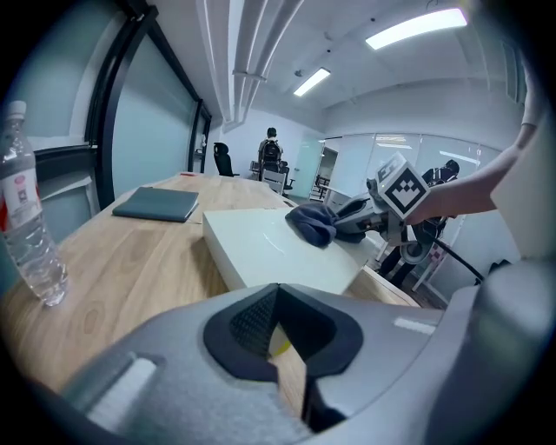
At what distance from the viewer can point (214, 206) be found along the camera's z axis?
0.41 metres

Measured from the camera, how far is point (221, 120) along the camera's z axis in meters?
2.39

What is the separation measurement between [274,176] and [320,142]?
3566 mm

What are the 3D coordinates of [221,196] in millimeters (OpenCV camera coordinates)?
(-237, -98, 531)

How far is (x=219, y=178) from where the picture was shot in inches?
36.69

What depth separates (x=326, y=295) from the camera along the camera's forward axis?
8.1cm

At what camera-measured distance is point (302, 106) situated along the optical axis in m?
3.44

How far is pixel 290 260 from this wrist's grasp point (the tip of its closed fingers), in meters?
0.05

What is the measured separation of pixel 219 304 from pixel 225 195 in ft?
1.84

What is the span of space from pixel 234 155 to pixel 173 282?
3963 mm

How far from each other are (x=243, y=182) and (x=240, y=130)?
325.2cm

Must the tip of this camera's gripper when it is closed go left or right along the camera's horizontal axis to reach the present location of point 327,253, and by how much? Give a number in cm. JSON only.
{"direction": "right", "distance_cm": 6.5}

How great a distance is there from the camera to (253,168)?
131.07 inches

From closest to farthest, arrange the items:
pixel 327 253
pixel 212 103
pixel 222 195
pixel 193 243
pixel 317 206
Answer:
pixel 327 253, pixel 193 243, pixel 317 206, pixel 222 195, pixel 212 103

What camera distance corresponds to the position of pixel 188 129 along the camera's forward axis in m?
1.47

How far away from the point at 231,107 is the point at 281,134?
185.3cm

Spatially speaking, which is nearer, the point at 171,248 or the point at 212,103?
the point at 171,248

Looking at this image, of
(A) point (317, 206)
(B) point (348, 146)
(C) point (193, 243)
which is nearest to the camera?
(C) point (193, 243)

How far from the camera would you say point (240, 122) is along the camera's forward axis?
3158 mm

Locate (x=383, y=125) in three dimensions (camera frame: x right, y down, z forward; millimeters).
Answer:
(2400, -2138, 2099)

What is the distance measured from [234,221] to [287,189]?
3647 mm

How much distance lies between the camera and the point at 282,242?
19.0 cm

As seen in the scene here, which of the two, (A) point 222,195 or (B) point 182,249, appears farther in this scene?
(A) point 222,195

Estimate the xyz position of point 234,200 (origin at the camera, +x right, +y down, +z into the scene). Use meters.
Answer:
(-0.179, -0.080, 0.523)

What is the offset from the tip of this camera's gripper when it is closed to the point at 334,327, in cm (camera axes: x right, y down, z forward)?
(2.0, 0.0, -5.8)

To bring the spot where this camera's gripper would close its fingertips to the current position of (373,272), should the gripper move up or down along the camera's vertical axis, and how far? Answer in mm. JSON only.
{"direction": "down", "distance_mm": 78}

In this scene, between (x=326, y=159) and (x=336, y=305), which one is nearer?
(x=336, y=305)
